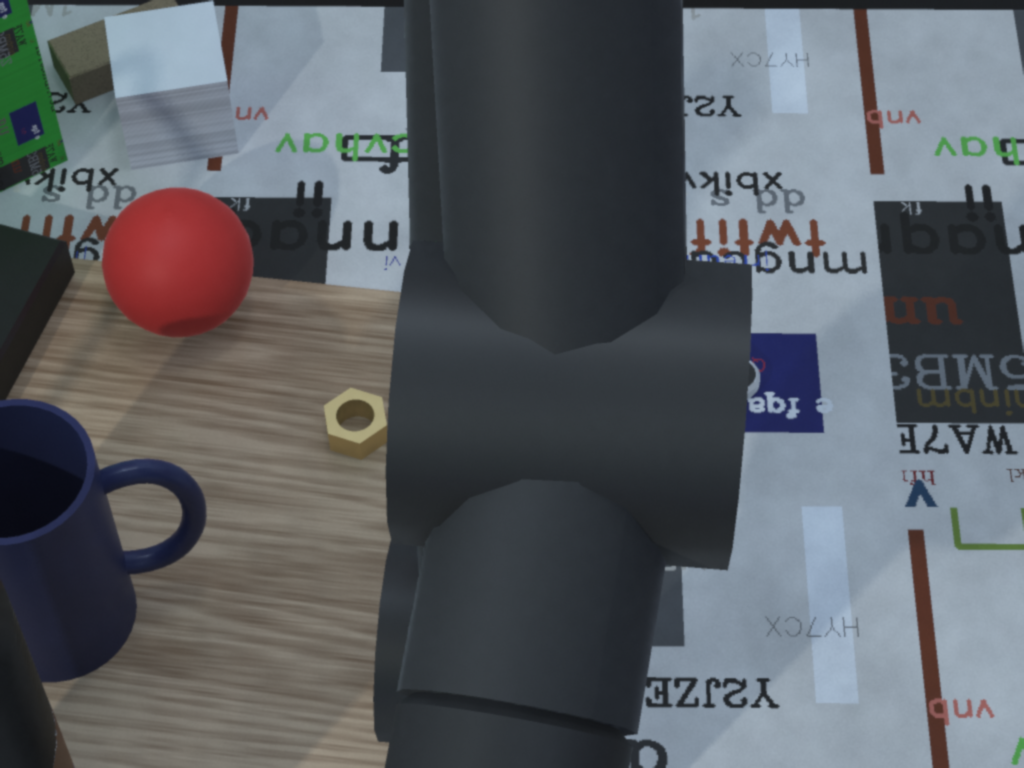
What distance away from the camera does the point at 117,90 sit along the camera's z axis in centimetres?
102.9

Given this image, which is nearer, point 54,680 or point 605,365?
point 605,365

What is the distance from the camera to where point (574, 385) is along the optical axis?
1.535 ft

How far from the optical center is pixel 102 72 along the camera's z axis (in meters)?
1.084

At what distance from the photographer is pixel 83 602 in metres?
0.877

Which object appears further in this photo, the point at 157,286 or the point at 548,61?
the point at 157,286

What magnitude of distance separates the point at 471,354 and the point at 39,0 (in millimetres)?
1944

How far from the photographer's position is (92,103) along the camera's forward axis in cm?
109.3

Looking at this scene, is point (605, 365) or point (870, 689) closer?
point (605, 365)

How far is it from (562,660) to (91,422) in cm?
56.0

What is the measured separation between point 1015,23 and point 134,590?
0.524 m

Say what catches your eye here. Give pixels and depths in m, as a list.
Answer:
- ball (177,262): 0.962 m
- block (171,85): 1.031 m

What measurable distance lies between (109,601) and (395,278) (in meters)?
0.221

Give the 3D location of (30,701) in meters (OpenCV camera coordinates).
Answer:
(-0.149, 0.098, 0.692)

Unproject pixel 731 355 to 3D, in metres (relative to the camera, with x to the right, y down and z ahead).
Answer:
(0.046, -0.006, 0.468)

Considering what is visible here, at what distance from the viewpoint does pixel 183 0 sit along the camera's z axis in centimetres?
231.2

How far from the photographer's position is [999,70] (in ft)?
3.622

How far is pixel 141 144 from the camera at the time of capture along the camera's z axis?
105.6cm
